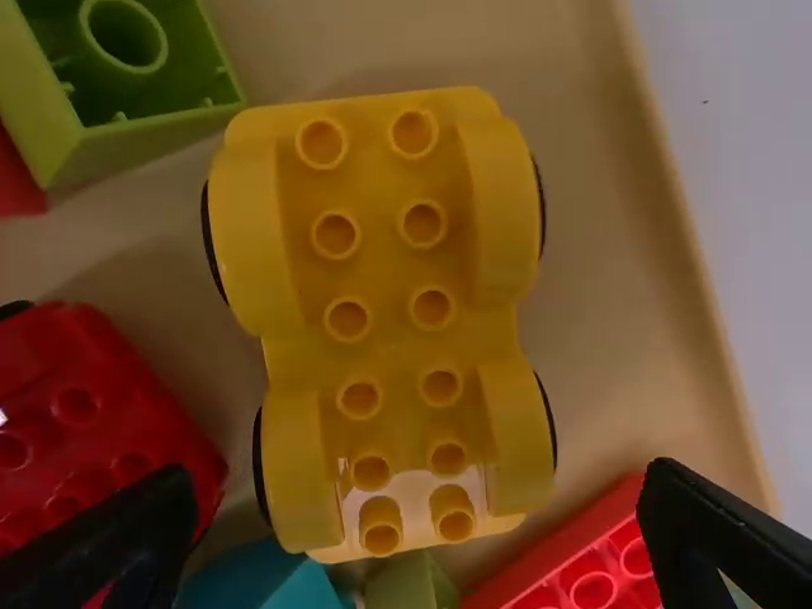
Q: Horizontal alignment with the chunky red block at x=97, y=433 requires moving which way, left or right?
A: left
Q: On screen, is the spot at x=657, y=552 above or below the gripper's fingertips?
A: below
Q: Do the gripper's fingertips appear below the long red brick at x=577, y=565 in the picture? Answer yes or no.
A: no
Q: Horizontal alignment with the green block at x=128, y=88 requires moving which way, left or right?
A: left
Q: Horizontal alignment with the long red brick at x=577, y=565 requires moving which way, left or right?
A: right
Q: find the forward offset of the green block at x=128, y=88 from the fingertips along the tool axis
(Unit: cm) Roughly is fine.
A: 2
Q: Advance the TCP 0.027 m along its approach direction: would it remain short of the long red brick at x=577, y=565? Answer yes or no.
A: no
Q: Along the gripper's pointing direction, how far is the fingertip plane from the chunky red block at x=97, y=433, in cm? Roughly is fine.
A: 1
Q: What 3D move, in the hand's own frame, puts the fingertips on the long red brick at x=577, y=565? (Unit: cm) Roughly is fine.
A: 4 to the right, then 4 down, then 2 forward
